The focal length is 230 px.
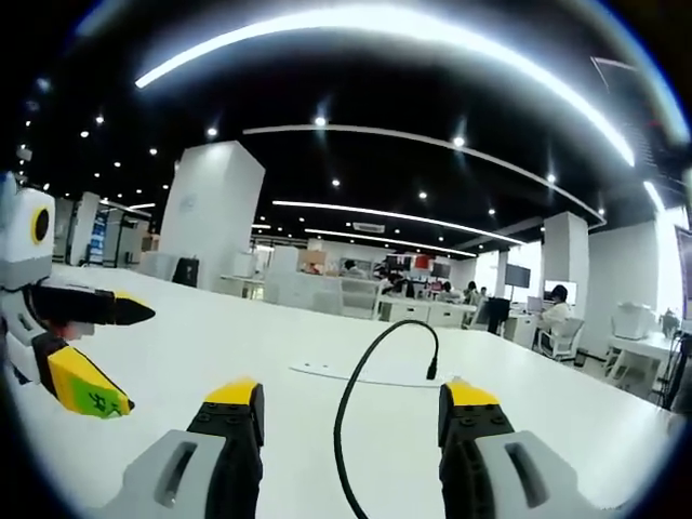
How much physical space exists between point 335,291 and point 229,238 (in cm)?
231.2

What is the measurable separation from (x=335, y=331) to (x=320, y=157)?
3.748 m

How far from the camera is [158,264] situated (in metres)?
1.221

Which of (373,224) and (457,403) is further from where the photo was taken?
(373,224)

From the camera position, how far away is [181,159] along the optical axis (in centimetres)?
256.9

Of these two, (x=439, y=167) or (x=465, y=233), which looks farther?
(x=465, y=233)

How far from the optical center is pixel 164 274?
1209 millimetres

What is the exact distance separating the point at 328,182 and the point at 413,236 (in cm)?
232.3

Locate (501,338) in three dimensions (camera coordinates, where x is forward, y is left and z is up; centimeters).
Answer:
(83.8, -68.8, -28.7)

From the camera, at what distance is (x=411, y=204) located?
5039 mm

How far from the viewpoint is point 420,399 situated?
32.4cm

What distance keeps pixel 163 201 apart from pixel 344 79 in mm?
3064

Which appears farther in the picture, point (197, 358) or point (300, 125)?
point (300, 125)

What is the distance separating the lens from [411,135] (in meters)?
2.396

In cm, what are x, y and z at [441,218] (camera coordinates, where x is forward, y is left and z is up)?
(517.9, -229.1, 138.4)

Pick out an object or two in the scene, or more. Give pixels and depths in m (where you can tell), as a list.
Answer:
- white desk [216, 335]: 0.470 m
- black data cable [337, 433]
- flat plate [378, 378]: 0.391 m

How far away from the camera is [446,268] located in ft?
17.207

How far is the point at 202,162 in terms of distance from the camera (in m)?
2.451
